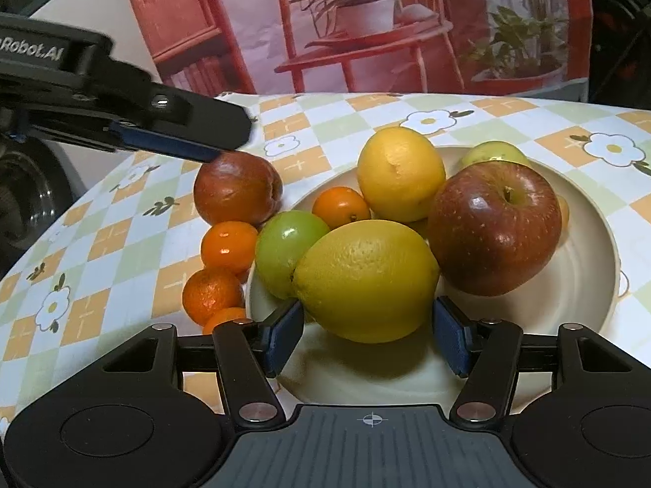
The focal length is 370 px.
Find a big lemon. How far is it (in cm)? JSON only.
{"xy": [366, 280], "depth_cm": 12.5}
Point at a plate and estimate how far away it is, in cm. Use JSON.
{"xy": [334, 370], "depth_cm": 16.6}
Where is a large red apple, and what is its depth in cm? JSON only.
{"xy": [493, 229], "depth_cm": 14.3}
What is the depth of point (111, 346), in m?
0.209
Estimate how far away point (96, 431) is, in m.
0.041
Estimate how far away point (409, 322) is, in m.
0.131
